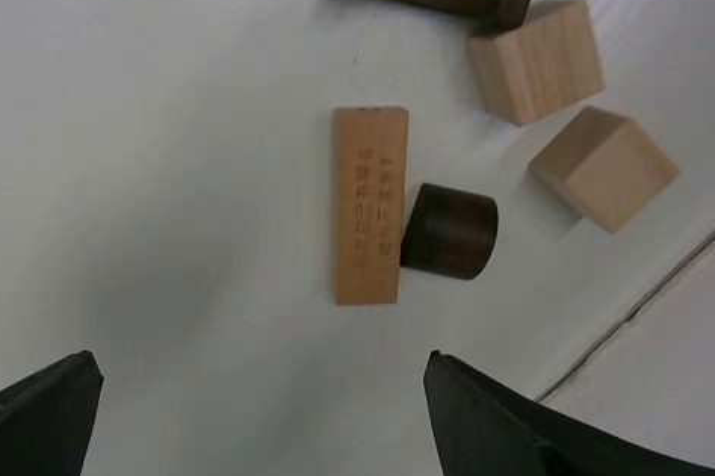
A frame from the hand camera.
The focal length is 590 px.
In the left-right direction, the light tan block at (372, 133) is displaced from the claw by 3.8 cm right.
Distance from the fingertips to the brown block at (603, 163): 13.7 cm.
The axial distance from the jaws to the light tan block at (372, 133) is 9.4 cm.
